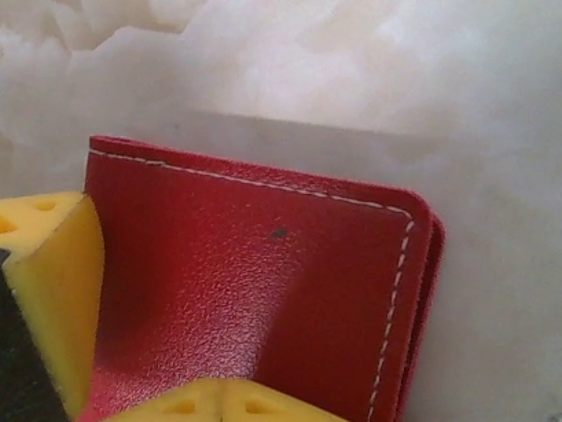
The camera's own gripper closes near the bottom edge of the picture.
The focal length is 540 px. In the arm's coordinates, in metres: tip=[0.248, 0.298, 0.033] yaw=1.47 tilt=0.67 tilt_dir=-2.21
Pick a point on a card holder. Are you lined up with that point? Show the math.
Card holder: at (248, 265)
Spot straight below the gripper: (249, 387)
Gap right in the image ≈ -0.001 m
Gap up in the image ≈ 0.022 m
Image right, in the arm's axes = (cos(yaw), sin(yaw)) = (cos(1.47), sin(1.47)) = (0.101, 0.995)
Image up, in the arm's axes = (-sin(yaw), cos(yaw)) = (-0.995, 0.101)
Move = gap right × image right + gap up × image up = -0.001 × (0.101, 0.995) + 0.022 × (-0.995, 0.101) = (-0.022, 0.001) m
Goal = tip + move = (0.248, 0.298) + (-0.022, 0.001) = (0.226, 0.299) m
Distance to move = √((-0.022)² + 0.001²) = 0.022 m
Lined up (within 0.02 m)? 0.022 ≥ 0.02, so no
